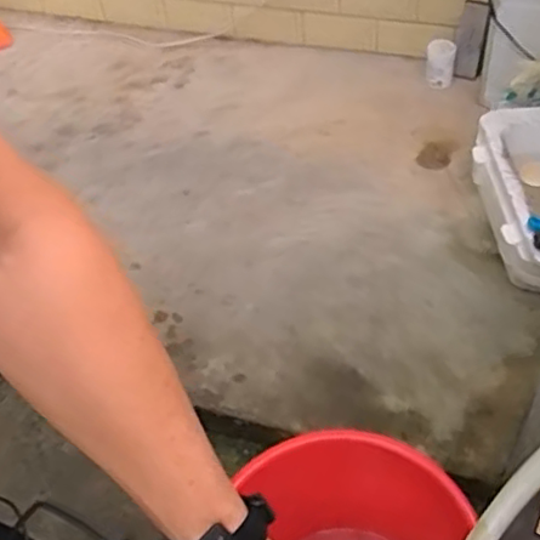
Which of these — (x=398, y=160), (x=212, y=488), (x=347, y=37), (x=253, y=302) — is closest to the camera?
(x=212, y=488)

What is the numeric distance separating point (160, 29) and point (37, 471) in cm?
125.9

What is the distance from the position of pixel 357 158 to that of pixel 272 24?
530 mm

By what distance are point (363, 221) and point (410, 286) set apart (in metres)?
0.203

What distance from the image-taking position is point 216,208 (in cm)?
166.8

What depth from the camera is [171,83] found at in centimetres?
196.0

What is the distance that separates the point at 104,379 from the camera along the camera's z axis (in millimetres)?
391

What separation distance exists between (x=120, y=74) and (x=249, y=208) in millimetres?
681

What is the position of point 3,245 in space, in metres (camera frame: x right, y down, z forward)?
(-0.132, -0.012, 0.365)

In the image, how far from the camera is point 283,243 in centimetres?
159.1

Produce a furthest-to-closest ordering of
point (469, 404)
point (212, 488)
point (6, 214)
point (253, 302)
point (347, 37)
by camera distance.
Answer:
point (347, 37) → point (253, 302) → point (469, 404) → point (212, 488) → point (6, 214)

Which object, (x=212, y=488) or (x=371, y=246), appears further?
(x=371, y=246)

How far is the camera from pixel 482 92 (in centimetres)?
174.5

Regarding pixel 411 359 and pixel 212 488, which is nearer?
pixel 212 488

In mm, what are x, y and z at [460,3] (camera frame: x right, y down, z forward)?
(475, -666, 1743)

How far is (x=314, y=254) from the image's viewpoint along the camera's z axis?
156.2 centimetres

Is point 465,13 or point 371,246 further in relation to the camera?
point 465,13

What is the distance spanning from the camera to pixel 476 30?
1.775m

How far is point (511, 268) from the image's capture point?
139.2 cm

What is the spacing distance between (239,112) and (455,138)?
55.4 centimetres

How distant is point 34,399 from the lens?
40.4cm

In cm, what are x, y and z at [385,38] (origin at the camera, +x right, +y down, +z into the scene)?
(30.9, -62.0, 188.6)

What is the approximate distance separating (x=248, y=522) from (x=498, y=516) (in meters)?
0.184
